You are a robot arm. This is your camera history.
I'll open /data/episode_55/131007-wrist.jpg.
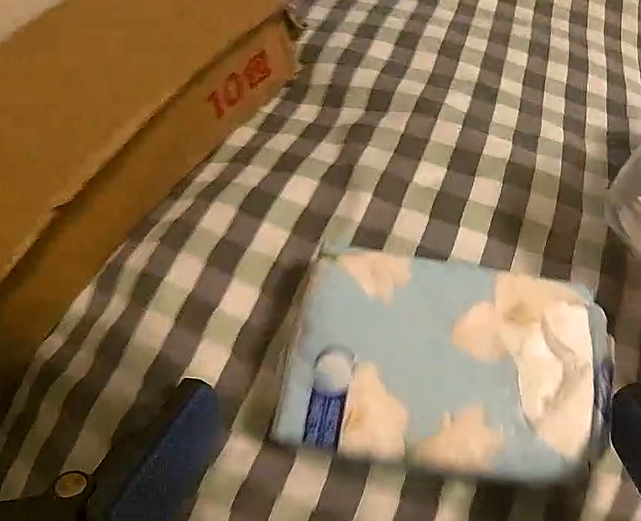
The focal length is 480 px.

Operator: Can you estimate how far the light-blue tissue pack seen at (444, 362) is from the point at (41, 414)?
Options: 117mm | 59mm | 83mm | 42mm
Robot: 117mm
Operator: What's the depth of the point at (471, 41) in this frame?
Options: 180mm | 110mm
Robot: 180mm
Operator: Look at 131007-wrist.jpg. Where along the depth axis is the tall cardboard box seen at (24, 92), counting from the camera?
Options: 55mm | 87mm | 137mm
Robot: 87mm
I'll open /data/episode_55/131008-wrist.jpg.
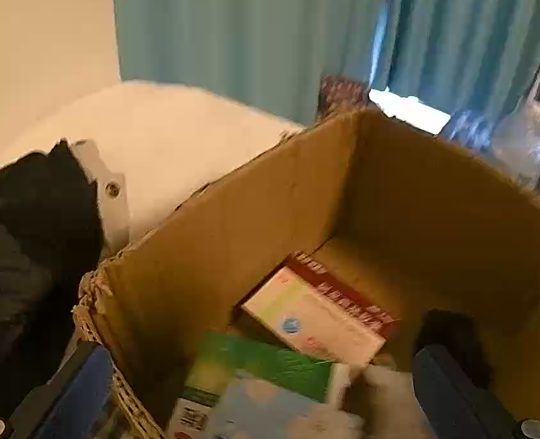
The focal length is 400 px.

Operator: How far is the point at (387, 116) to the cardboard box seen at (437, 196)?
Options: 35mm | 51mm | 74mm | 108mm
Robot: 74mm
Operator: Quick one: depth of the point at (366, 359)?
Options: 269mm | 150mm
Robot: 269mm
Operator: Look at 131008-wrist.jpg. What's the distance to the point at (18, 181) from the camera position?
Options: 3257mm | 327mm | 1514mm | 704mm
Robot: 327mm
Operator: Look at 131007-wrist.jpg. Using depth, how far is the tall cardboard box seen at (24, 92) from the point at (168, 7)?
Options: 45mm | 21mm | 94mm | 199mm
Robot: 45mm
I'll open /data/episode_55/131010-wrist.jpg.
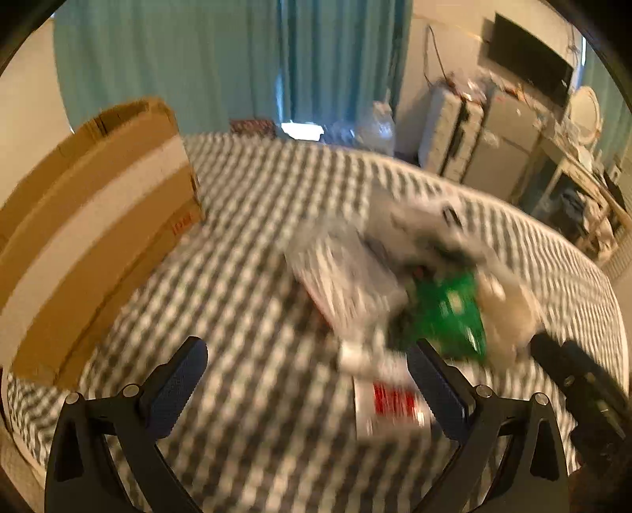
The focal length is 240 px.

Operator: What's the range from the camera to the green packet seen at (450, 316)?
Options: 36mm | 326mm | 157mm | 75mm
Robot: 157mm
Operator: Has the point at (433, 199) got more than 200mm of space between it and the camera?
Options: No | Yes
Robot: Yes
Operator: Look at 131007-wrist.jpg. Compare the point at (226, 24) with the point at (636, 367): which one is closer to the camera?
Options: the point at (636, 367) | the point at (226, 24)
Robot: the point at (636, 367)
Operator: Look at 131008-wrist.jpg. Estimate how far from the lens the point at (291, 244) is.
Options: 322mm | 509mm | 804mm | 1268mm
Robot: 322mm
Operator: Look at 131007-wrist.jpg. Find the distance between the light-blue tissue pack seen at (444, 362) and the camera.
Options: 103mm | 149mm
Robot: 103mm
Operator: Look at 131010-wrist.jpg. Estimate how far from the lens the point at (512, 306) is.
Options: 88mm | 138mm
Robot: 138mm
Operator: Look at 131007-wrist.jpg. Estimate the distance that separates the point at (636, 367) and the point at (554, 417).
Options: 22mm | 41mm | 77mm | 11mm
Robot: 41mm
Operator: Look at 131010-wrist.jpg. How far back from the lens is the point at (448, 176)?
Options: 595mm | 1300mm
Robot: 1300mm
